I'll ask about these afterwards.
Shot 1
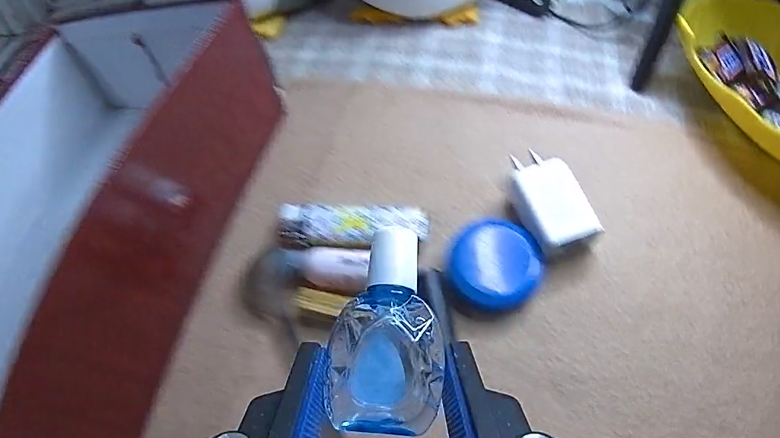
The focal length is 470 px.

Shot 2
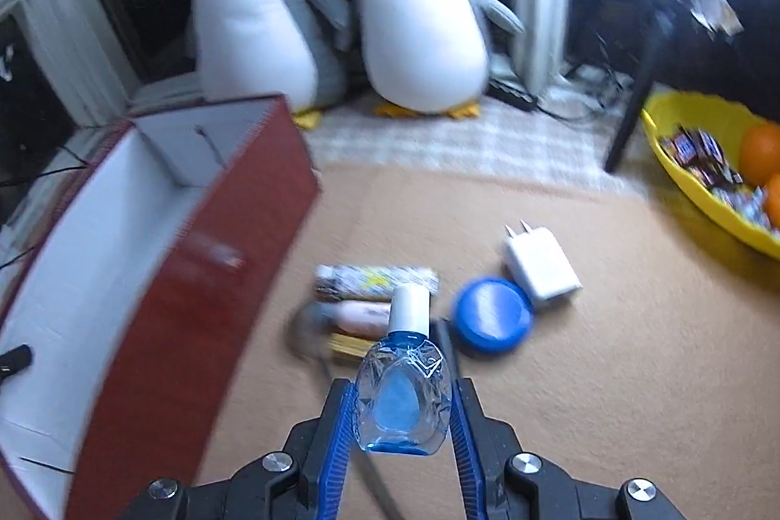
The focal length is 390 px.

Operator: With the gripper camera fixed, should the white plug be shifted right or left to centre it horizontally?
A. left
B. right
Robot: A.
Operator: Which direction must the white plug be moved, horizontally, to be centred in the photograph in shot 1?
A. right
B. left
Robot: B.
